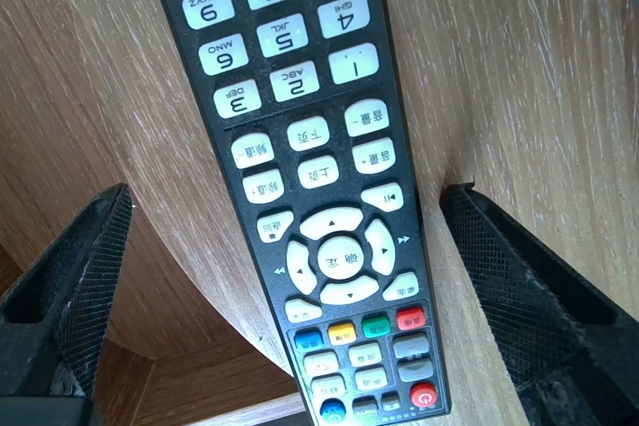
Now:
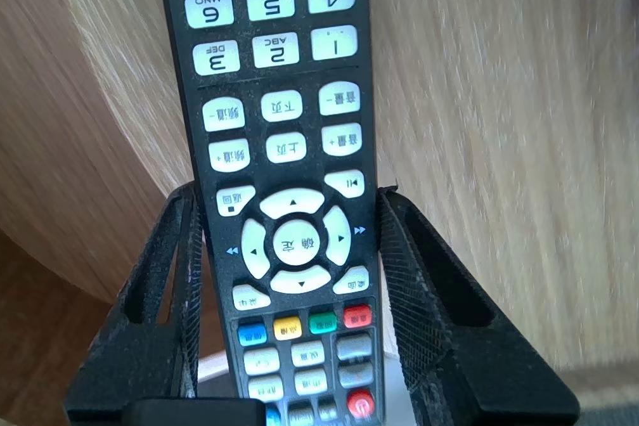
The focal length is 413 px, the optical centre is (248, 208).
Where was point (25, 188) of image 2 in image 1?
[42, 226]
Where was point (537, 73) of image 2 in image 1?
[577, 152]
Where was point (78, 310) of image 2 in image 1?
hidden
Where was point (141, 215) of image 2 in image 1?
[155, 259]
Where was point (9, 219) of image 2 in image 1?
[25, 255]
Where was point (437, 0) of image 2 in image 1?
[467, 75]
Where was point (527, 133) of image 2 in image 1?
[564, 214]
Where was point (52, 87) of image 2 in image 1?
[75, 130]
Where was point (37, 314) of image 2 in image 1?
hidden
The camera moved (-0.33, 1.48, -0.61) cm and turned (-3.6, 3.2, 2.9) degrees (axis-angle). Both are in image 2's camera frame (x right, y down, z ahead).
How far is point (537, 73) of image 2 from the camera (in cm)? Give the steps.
Same point in image 1: (577, 152)
Lens distortion: too large to triangulate
Depth by eye ≈ 13.4 cm
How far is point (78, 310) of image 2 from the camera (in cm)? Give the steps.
Same point in image 1: hidden, so can't triangulate
Depth by eye ≈ 27.0 cm
